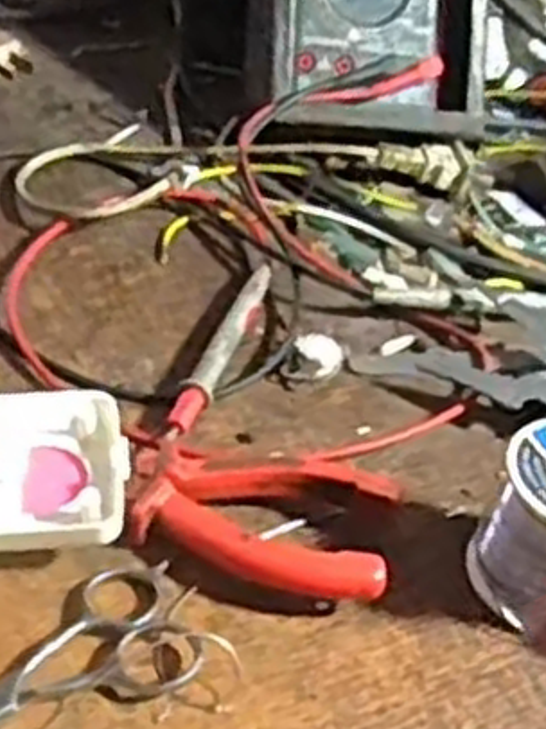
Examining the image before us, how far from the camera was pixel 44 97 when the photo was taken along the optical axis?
1.944 feet

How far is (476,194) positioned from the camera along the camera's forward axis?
57.2 centimetres

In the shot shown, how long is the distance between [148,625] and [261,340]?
0.151 metres

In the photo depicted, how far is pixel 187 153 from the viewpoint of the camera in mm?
564

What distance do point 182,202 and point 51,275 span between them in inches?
3.16

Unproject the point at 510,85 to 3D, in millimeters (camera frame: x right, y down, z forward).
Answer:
(128, -150, 661)

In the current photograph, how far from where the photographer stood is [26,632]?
0.350 meters

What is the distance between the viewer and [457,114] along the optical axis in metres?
0.572

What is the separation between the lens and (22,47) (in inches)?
23.64

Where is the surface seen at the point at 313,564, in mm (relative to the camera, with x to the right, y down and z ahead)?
(12, 62, 369)

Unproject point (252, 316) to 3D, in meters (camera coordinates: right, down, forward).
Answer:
(-0.008, -0.018, 0.471)

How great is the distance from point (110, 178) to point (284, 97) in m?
0.087

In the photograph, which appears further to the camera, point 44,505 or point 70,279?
point 70,279

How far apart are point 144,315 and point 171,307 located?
0.040ft

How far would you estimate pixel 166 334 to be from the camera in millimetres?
469

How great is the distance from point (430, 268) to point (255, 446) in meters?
0.141

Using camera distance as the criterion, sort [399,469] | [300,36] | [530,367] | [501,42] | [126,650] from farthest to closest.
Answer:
1. [501,42]
2. [300,36]
3. [530,367]
4. [399,469]
5. [126,650]

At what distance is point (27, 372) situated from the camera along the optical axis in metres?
0.437

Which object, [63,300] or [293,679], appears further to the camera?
[63,300]

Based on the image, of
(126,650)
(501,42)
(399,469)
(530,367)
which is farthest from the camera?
(501,42)

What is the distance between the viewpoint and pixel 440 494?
16.75 inches

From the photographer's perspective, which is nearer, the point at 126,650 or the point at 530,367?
the point at 126,650

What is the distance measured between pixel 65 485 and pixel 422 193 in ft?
0.864
